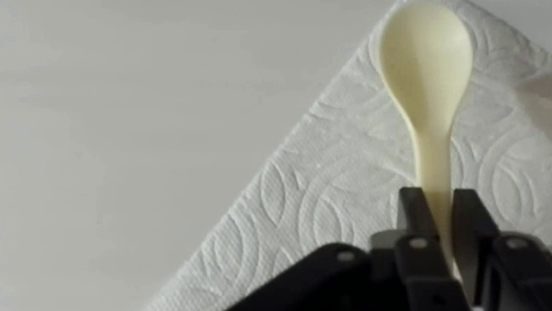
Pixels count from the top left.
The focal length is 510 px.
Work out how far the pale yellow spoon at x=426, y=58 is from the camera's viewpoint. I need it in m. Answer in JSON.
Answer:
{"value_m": 0.188}
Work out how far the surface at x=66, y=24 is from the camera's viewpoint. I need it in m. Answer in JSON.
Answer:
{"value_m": 0.237}
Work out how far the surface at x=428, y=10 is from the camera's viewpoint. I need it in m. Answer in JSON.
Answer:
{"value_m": 0.194}
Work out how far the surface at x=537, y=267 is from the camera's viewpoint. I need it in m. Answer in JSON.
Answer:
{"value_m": 0.110}
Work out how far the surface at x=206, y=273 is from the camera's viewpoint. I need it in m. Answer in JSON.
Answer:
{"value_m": 0.194}
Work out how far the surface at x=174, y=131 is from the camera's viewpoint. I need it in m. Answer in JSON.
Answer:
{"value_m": 0.216}
